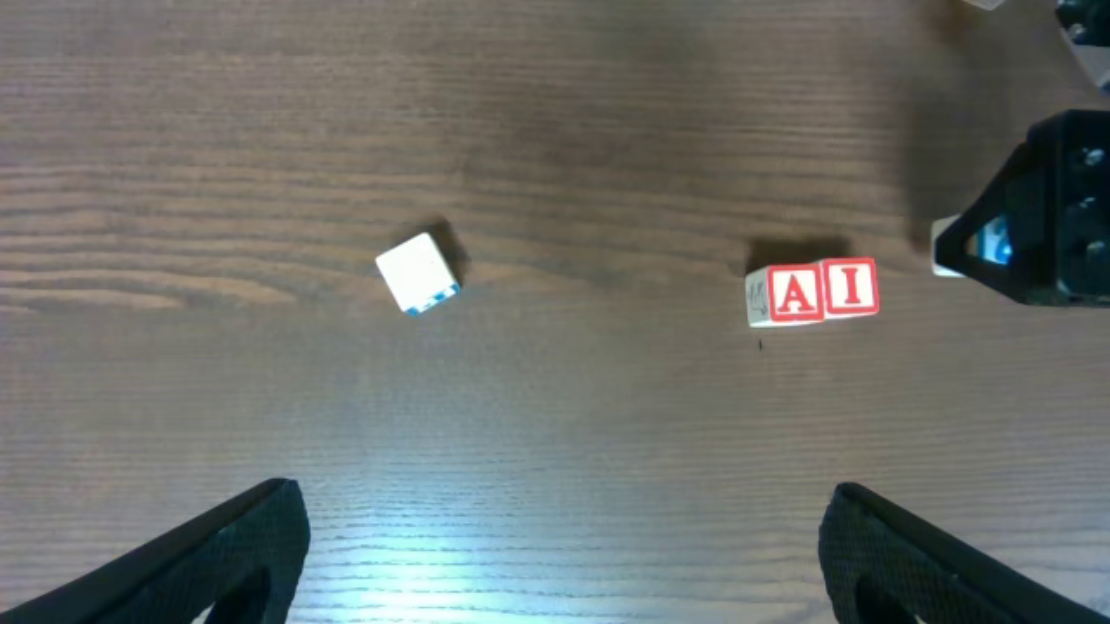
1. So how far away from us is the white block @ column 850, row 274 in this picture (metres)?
0.295 metres.
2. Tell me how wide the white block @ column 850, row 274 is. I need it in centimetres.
3.0 centimetres.
